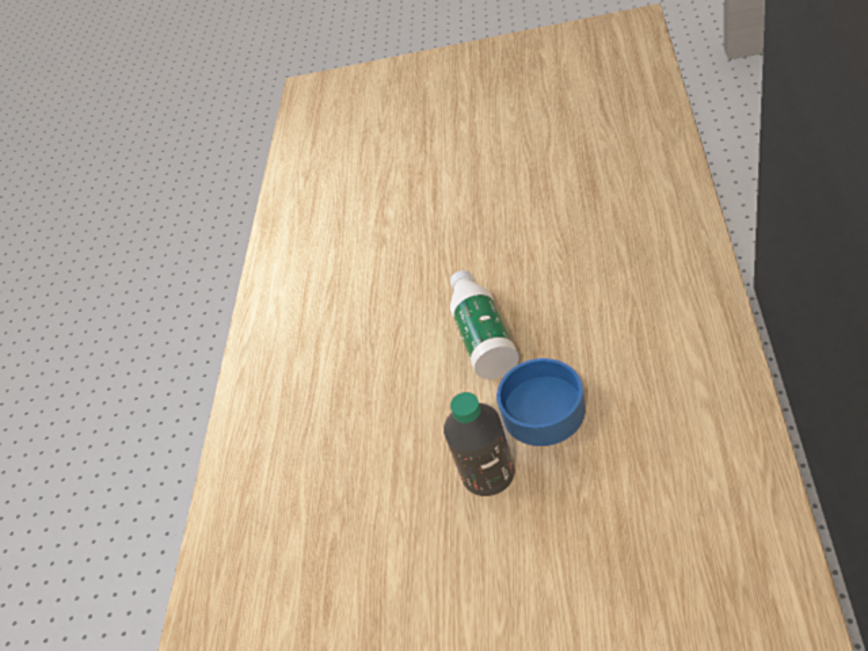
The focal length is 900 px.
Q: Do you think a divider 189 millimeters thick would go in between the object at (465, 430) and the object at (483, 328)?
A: No
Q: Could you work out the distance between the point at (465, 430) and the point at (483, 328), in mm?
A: 193
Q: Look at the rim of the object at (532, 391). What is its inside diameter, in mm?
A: 90
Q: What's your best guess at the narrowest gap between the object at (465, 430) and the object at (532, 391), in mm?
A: 21
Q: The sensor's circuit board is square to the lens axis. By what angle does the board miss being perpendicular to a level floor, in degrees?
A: 46
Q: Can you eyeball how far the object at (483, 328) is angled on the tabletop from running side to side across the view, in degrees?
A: 75
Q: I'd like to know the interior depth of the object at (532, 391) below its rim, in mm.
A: 30
